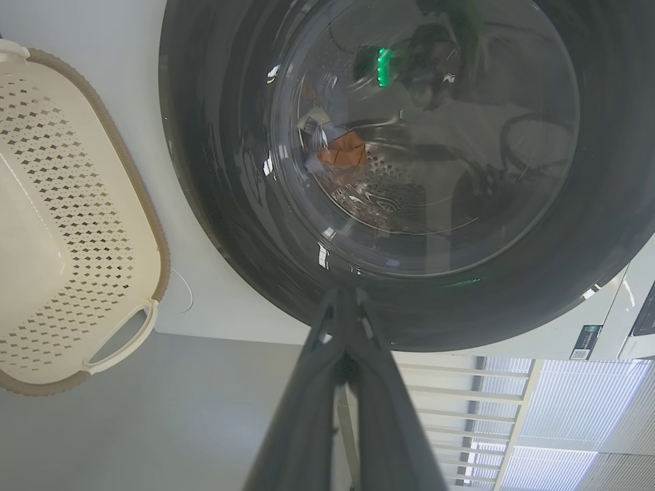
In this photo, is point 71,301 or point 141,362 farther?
point 141,362

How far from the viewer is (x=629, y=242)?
26.7cm

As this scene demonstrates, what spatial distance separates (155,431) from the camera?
1.934ft

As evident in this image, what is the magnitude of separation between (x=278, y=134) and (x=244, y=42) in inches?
3.63

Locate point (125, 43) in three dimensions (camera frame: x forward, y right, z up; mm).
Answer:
(325, -197, 198)

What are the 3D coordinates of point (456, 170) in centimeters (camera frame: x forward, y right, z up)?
(34.5, 14.0, 8.1)

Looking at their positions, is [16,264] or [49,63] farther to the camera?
[16,264]

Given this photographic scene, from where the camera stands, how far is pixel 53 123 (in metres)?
0.362

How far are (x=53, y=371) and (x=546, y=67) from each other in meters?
0.550

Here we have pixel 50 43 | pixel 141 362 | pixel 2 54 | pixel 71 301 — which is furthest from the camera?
pixel 141 362

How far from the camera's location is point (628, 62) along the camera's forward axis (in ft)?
0.711

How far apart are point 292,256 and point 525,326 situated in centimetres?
27.4

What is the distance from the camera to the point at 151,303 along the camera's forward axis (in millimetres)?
435

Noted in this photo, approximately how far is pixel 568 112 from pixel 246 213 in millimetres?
325

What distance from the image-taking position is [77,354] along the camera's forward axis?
0.372m

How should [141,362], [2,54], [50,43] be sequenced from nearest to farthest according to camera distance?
[2,54] < [50,43] < [141,362]

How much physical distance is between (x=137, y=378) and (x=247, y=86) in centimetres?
49.6

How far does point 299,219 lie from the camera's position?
1.267ft

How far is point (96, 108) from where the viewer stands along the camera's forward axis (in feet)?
1.143

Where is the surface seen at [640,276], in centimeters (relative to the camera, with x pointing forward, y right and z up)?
(33.2, 35.0, -3.6)

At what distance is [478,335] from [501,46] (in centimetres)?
29.8

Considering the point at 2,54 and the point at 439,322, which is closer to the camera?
the point at 2,54

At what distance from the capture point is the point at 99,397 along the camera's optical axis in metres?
0.491
